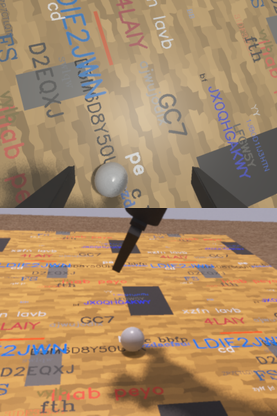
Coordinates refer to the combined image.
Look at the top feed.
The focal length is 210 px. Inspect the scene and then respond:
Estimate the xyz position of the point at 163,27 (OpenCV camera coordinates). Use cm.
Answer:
(3.4, -10.4, 28.3)

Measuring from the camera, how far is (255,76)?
0.29 meters

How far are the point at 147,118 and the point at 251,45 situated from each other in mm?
189

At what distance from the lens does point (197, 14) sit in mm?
296

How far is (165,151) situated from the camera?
0.26 m

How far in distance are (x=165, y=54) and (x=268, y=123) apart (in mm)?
170

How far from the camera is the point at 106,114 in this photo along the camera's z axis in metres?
0.25

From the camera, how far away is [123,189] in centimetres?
21.3

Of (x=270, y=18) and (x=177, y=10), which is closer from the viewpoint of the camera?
(x=177, y=10)

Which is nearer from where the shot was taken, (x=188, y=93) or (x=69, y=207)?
(x=69, y=207)

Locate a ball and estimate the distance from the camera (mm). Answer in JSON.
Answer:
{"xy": [111, 179], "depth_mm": 206}

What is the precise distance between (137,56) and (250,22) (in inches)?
7.16

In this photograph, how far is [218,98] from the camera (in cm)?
28.0

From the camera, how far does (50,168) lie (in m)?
0.23

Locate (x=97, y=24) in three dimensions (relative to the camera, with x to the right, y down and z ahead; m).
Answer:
(-0.053, -0.102, 0.268)

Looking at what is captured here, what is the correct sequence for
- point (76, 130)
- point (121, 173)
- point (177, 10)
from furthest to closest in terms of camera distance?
point (177, 10), point (76, 130), point (121, 173)

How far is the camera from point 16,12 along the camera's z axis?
0.25 metres

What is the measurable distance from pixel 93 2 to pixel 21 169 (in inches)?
8.58
